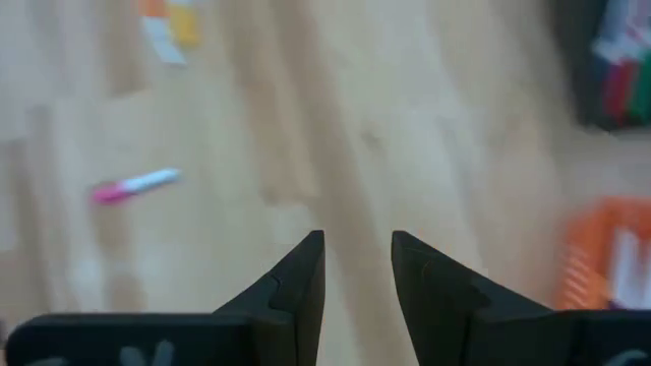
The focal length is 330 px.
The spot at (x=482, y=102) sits 25 cm from the camera.
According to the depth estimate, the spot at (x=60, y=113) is 33 cm from the camera.
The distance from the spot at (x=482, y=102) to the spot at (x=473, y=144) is 3 cm.
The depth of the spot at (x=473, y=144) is 25 cm.
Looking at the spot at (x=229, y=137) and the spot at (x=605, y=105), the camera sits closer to the spot at (x=605, y=105).
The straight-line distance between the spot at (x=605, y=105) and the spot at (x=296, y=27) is 24 cm.
